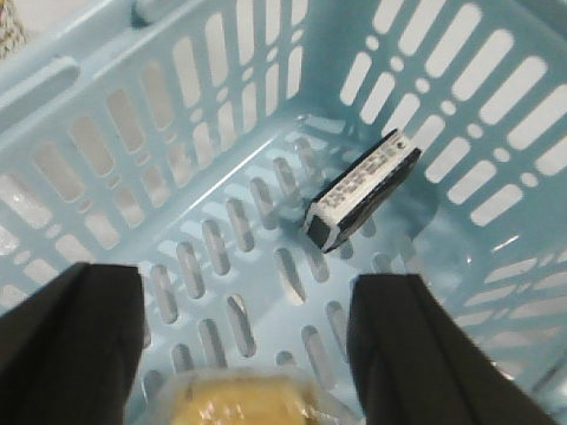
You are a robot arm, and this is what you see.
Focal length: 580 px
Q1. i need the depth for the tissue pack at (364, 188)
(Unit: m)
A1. Measured from the camera, the tissue pack at (364, 188) is 0.340 metres away.

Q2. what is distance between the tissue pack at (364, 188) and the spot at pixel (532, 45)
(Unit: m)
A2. Measured in 3D, the distance from the tissue pack at (364, 188) to the spot at pixel (532, 45) is 0.118 metres.

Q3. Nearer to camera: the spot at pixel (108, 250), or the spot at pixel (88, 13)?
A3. In the depth comparison of the spot at pixel (108, 250) and the spot at pixel (88, 13), the closer one is the spot at pixel (88, 13).

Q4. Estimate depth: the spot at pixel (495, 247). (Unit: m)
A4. Seen from the camera, the spot at pixel (495, 247) lies at a depth of 0.366 metres.

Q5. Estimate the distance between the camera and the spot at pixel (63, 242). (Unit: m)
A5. In camera coordinates, the spot at pixel (63, 242) has a depth of 0.307 metres.

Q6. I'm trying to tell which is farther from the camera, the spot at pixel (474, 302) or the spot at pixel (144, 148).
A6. In terms of distance to the camera, between the spot at pixel (474, 302) and the spot at pixel (144, 148) the larger belongs to the spot at pixel (474, 302).

